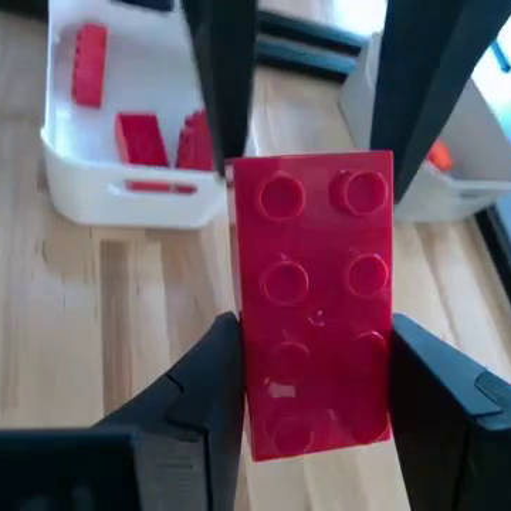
In the camera view, does sliding the red block at x=312, y=212 away from the red studded plastic brick at x=90, y=63 mean moving it left or right?
right
Suppose the planner mirrors the frame horizontally. Which side, right or left, holds the red studded plastic brick at x=90, y=63?
right
In a camera frame with z pointing forward, is the z-offset from the red studded plastic brick at x=90, y=63 to the red block at x=312, y=212 negative or positive?
negative
